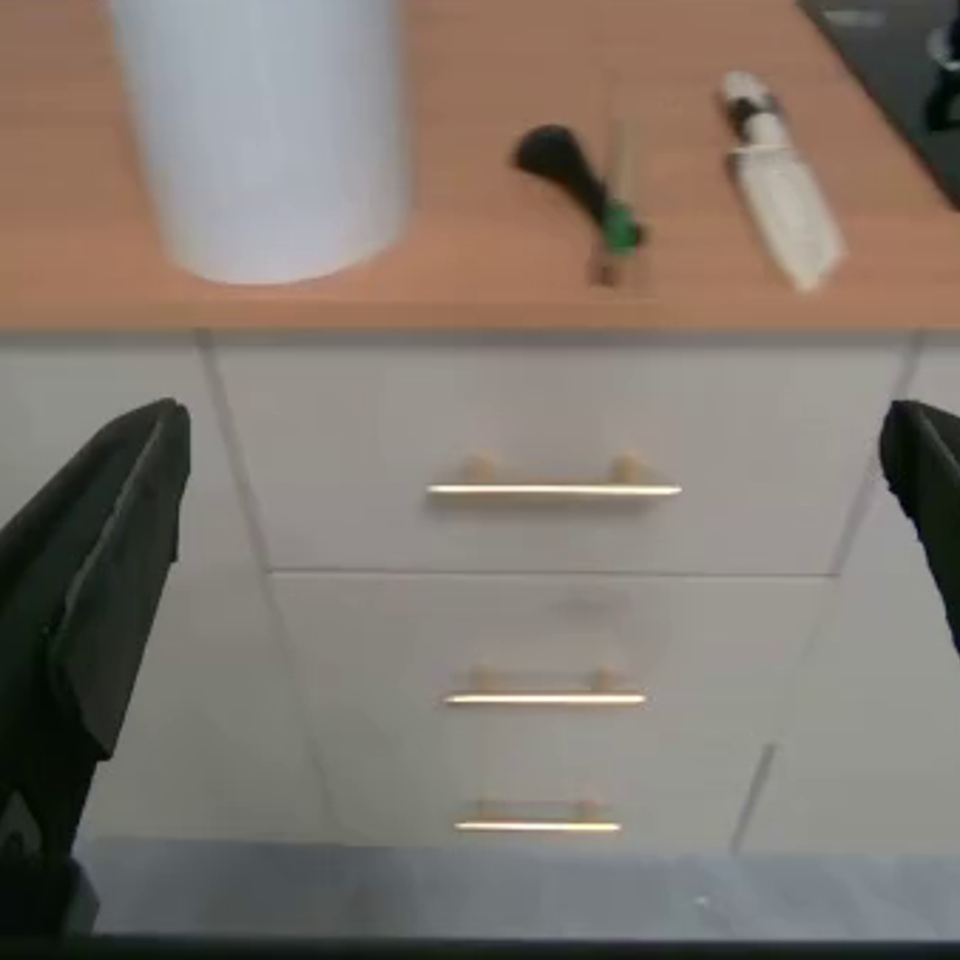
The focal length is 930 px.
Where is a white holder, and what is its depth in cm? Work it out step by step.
Position in the image: (259, 109)
Edges: (131, 115), (400, 94)
Size in pixels = sqrt((400 - 131)**2 + (115 - 94)**2) = 270 px
Real size ~ 13.0 cm
Depth = focal length * real size / size in pixels = 930 * 13.0 / 270 = 44.8 cm
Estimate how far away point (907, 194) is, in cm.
53.6
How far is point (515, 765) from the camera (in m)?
0.818
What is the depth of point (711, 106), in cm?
62.8
